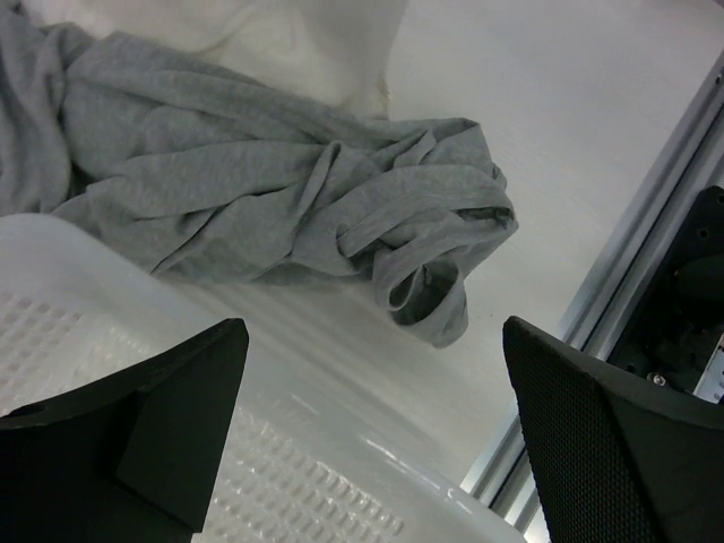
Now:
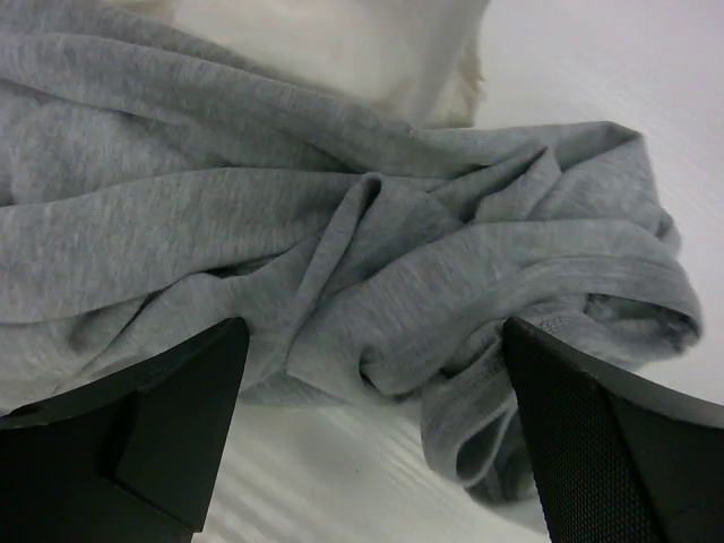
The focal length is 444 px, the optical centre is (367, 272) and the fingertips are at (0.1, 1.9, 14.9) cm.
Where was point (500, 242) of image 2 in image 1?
[407, 176]
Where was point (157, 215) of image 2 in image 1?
[224, 163]
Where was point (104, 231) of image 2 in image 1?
[198, 169]
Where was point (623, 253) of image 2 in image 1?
[473, 185]
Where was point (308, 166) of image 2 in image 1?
[300, 141]
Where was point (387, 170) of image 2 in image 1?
[343, 141]
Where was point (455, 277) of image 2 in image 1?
[384, 193]
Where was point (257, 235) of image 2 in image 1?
[275, 176]
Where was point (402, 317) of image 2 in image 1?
[357, 212]
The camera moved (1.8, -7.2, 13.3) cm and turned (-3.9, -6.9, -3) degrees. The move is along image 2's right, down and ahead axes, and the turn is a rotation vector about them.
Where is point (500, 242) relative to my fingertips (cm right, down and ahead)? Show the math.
In image 1: (407, 176)
Lens distortion: small
Corrected for the turn = (407, 176) rotated by (3.9, 6.9, 3) degrees = (469, 145)
Parallax in y = 145 - 242 = -97 px
Pixels from centre = 145 - 272 = -127 px
Depth = (focal length * move down - pixels from centre * move ahead) / parallax = (444 * (-7.2) - (-127) * 13.3) / (-97) = (-3196.8 - (-1689.1)) / (-97) = -1507.7 / (-97) = 15.5 cm
Right of the camera = (x - centre x) * depth / focal length = (500 - 367) * 15.5 / 444 = 4.6 cm
Down from the camera = (y - centre y) * depth / focal length = (242 - 272) * 15.5 / 444 = -1.0 cm
From the fingertips = (right, down, depth) - fingertips = (4.6, -1.0, 15.5) - (0.1, 1.9, 14.9) = (4.5, -2.9, 0.6) cm
Is that point where the fingertips would close? no
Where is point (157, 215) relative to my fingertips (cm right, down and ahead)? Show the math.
In image 1: (224, 163)
Lens distortion: small
Corrected for the turn = (224, 163) rotated by (3.9, 6.9, 3) degrees = (285, 128)
Parallax in x = 285 - 157 = 128 px
Pixels from centre = 285 - 367 = -82 px
Depth = (focal length * move right - pixels from centre * move ahead) / parallax = (444 * 1.8 - (-82) * 13.3) / 128 = (799.2 - (-1090.6)) / 128 = 1889.8 / 128 = 14.8 cm
Right of the camera = (x - centre x) * depth / focal length = (157 - 367) * 14.8 / 444 = -7.0 cm
Down from the camera = (y - centre y) * depth / focal length = (215 - 272) * 14.8 / 444 = -1.9 cm
From the fingertips = (right, down, depth) - fingertips = (-7.0, -1.9, 14.8) - (0.1, 1.9, 14.9) = (-7.1, -3.8, -0.1) cm
Is that point where the fingertips would close? no
